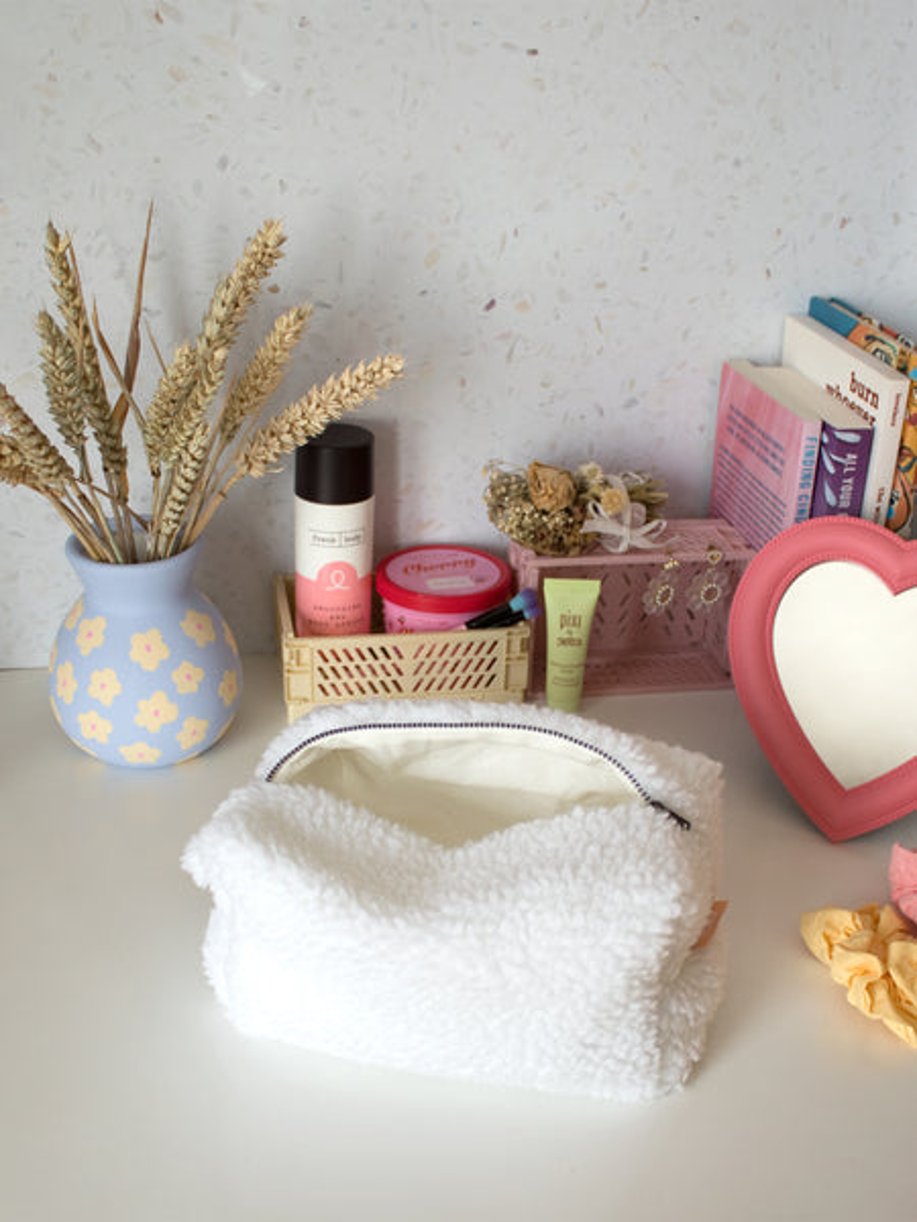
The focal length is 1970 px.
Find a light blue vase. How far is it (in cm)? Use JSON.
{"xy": [143, 662], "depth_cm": 124.5}
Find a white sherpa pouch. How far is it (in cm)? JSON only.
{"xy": [469, 897], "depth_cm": 105.8}
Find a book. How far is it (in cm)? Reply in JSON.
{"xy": [856, 394], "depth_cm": 131.8}
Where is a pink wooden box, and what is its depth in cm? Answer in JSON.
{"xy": [628, 618], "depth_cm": 142.8}
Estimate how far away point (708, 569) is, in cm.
138.8
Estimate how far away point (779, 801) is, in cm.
128.6
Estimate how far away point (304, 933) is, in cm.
104.5
